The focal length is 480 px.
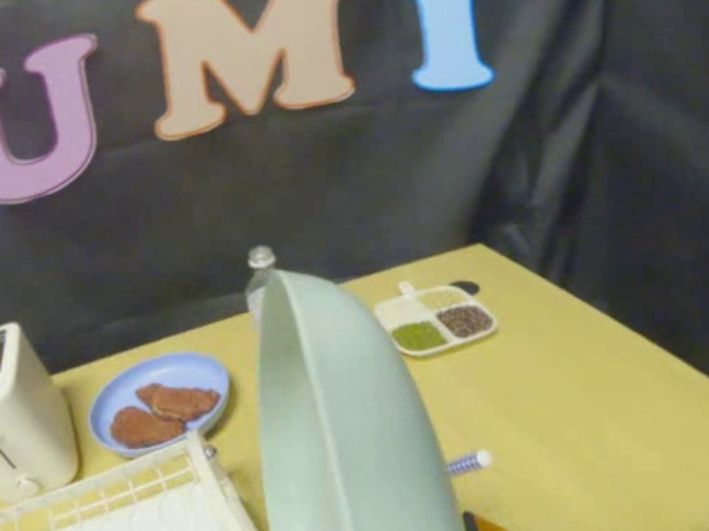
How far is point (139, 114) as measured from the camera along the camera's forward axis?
2.351ft

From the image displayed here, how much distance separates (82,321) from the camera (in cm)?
82.8

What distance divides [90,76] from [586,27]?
1051 mm

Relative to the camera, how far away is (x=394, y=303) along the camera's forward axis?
0.777m

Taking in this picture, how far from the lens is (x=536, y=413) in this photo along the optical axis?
51.0 cm

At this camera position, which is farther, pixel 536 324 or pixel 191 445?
pixel 536 324

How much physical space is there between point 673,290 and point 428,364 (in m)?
0.748

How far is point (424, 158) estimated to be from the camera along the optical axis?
949 mm

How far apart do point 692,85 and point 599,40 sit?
0.273 m

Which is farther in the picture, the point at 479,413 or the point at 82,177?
the point at 82,177

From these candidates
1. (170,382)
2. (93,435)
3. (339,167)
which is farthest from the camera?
(339,167)

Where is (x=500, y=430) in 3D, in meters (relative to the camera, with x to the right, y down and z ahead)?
(0.163, 0.213, 0.493)

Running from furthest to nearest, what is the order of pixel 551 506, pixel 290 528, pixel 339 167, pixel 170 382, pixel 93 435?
pixel 339 167, pixel 170 382, pixel 93 435, pixel 551 506, pixel 290 528

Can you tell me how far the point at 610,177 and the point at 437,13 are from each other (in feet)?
2.055

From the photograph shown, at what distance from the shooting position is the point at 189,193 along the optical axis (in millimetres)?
822

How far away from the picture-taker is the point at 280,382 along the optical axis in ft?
0.771

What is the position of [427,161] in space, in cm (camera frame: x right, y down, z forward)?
(14.0, -24.6, 95.2)

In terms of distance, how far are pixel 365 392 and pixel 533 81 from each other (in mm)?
1060

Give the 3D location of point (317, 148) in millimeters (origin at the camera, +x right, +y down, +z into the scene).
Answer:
(-74, -252, 872)

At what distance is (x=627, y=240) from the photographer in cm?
106.8

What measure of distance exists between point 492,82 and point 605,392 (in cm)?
75.2

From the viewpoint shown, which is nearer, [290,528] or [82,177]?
[290,528]

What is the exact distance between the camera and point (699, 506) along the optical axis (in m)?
0.314
